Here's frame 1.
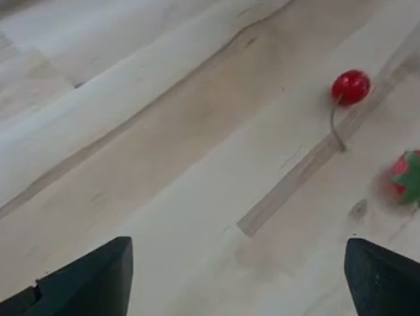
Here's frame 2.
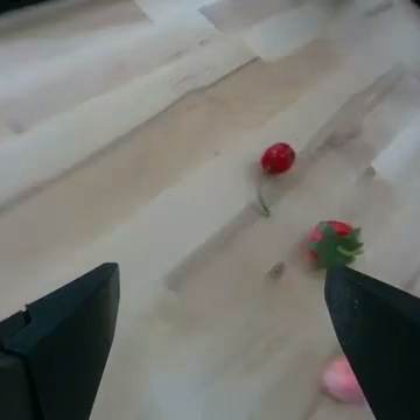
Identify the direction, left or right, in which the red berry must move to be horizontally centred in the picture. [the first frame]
left
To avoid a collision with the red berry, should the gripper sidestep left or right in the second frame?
left
